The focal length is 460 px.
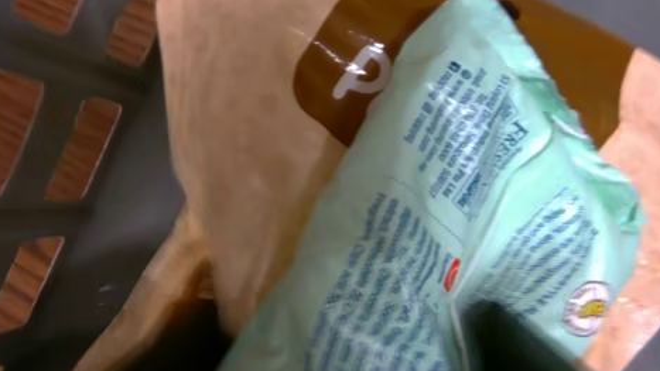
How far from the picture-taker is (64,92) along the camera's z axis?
9.7 centimetres

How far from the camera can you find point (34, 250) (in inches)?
4.33

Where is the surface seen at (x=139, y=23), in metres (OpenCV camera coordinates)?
(-0.044, -0.037, 0.105)

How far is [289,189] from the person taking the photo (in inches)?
3.59

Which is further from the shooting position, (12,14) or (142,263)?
(142,263)

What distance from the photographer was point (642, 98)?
0.340 ft

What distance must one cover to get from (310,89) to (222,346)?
5.4 centimetres

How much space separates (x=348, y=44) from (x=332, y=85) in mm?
10

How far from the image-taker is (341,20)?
10.1 centimetres

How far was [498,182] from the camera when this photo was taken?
0.076 m

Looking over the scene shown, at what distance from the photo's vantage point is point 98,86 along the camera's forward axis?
4.09 inches

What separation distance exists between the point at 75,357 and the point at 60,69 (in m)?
0.076

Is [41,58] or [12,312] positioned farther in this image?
[12,312]

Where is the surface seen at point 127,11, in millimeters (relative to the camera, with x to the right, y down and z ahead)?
(-45, -39, 102)

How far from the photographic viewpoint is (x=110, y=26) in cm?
10.0

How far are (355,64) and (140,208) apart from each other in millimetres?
67

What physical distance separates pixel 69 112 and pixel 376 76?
0.067 m

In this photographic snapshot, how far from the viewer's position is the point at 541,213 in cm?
7.8

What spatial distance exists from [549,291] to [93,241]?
0.355 ft

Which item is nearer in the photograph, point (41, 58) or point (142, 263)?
point (41, 58)

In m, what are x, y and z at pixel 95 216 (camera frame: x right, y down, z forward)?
(-0.060, 0.008, 0.121)
